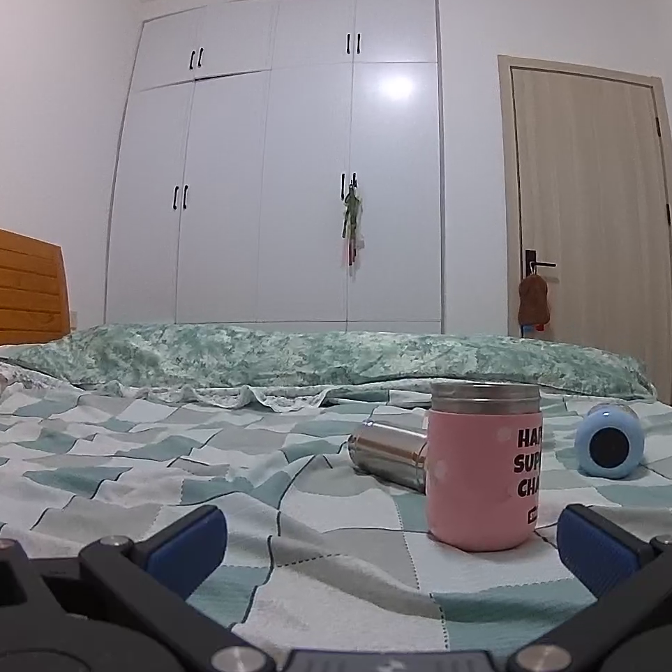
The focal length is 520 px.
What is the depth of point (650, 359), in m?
2.274
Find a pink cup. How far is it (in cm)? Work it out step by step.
Position in the image: (483, 430)
Endpoints: (426, 465), (539, 468)
Apparent size = sqrt((539 - 426)^2 + (468 - 465)^2) = 113 px
True size ≈ 7.7 cm
Distance from the camera = focal length * true size / apparent size = 520 * 7.7 / 113 = 35.4 cm
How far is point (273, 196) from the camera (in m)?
2.291
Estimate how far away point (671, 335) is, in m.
2.266
